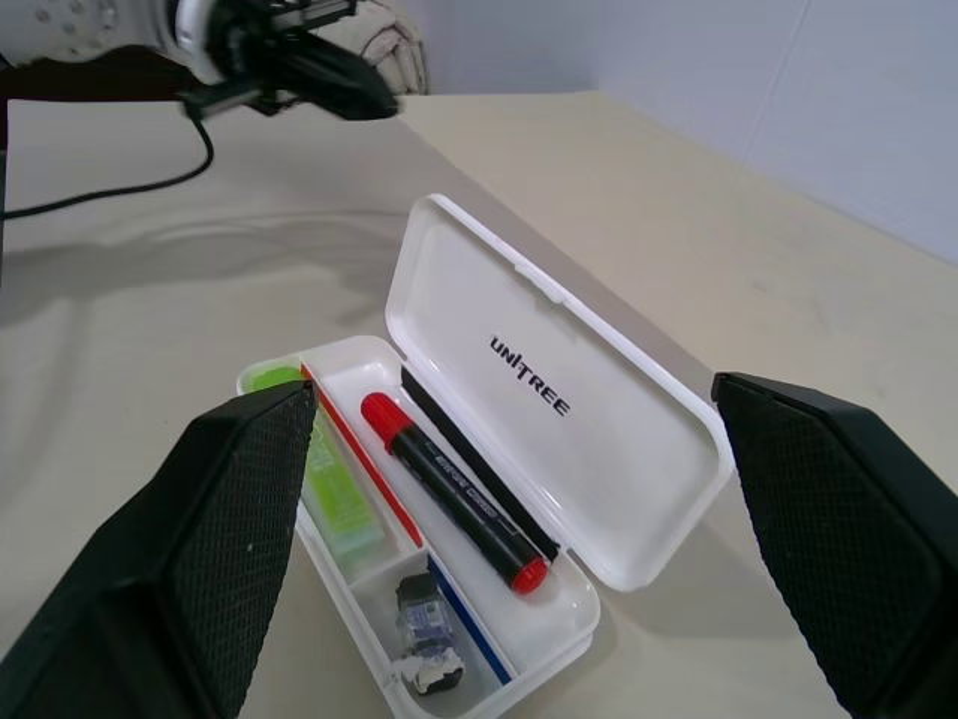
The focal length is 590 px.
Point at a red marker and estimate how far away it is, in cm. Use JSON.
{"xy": [503, 545], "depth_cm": 25.1}
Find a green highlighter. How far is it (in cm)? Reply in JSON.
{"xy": [348, 523], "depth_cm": 25.5}
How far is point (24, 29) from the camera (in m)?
0.292
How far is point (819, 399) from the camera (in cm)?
8.0
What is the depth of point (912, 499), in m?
0.061
